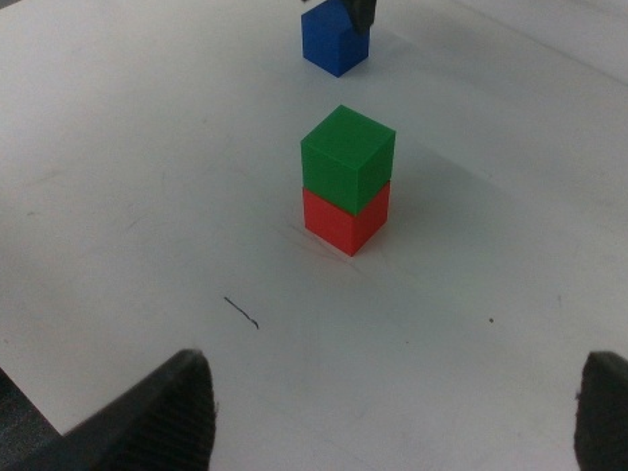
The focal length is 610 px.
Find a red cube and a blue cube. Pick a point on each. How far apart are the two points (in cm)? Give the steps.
Red cube: at (344, 221), depth ≈ 47.0 cm
Blue cube: at (332, 37), depth ≈ 62.2 cm
Difference in the image plane ≈ 19.0 cm
Depth difference = 62.2 − 47.0 = 15.2 cm
Distance = √(difference in the image plane² + depth difference²) = √(19.0² + 15.2²) = 24.3 cm
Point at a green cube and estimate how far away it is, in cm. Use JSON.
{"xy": [347, 156], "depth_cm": 42.0}
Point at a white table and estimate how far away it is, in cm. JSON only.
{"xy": [581, 217], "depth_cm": 55.0}
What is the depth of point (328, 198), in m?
0.46
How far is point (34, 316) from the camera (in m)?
0.46
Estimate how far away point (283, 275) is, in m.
0.49
